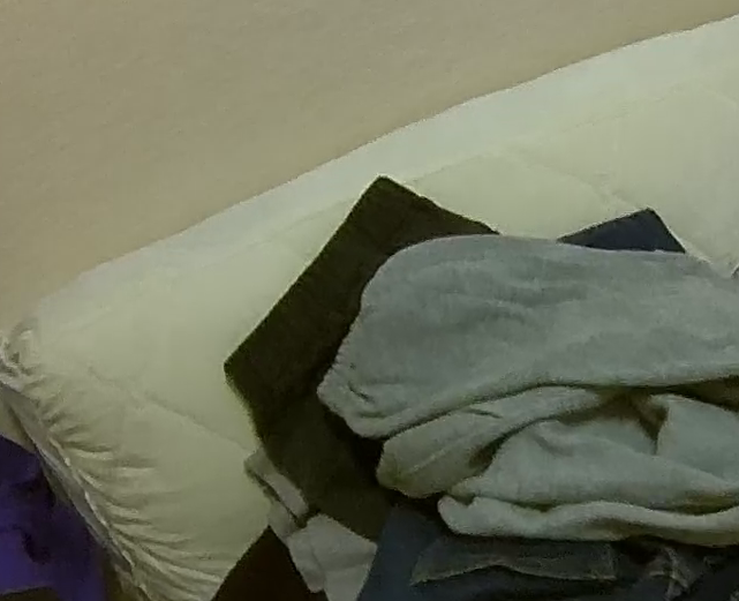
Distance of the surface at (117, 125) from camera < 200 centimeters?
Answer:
Yes
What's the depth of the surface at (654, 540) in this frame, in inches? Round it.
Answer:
I'd estimate 17 inches.
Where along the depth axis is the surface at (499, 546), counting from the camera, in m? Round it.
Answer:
It's about 0.48 meters away.
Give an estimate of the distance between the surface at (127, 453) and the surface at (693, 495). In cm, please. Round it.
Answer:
Straight line: 50 centimeters.
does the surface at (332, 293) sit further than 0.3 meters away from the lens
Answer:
Yes
